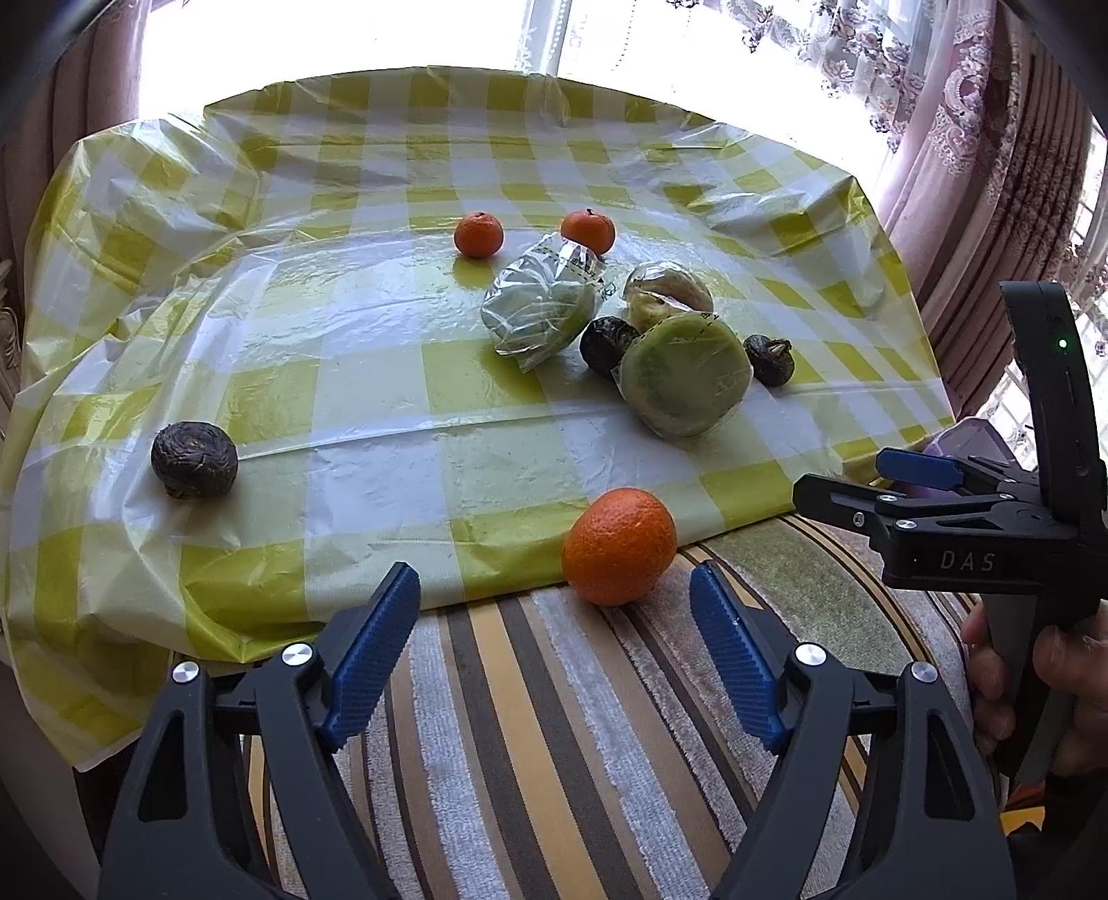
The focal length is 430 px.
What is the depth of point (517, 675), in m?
0.123
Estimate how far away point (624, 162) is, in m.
0.506
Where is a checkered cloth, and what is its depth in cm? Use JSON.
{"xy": [333, 388], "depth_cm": 19.0}
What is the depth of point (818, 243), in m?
0.428
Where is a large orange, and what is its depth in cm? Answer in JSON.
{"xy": [618, 545], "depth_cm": 12.6}
